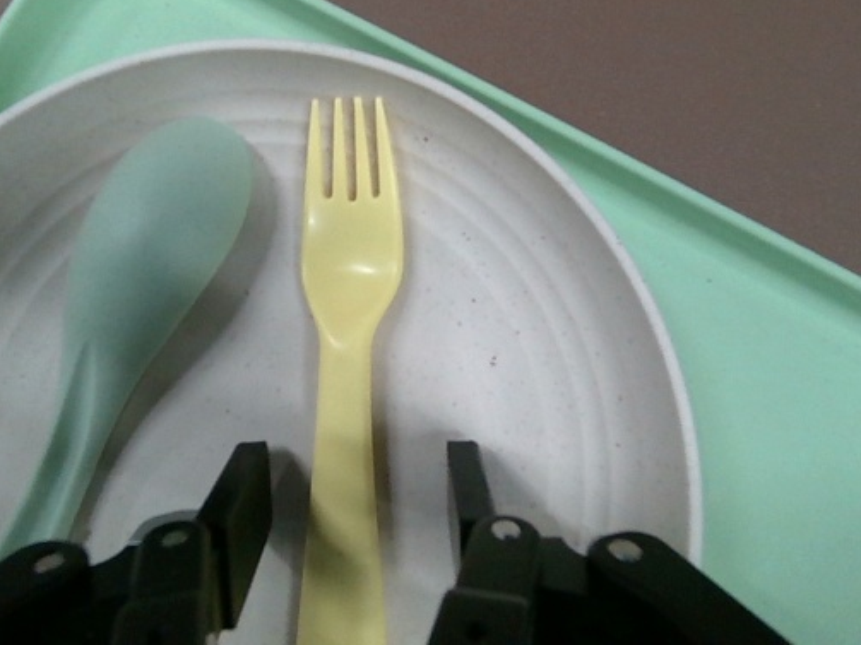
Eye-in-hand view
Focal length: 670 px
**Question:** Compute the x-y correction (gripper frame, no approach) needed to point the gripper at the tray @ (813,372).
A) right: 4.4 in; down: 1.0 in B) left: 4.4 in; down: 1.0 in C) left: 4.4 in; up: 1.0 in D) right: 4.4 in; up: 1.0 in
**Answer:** D)

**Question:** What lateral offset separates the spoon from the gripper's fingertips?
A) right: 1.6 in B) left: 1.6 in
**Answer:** B)

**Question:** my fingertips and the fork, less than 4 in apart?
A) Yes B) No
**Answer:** A)

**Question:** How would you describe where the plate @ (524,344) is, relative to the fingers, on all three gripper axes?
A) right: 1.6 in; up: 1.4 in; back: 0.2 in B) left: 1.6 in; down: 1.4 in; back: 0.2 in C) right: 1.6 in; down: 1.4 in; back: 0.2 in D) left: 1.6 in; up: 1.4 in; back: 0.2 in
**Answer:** A)

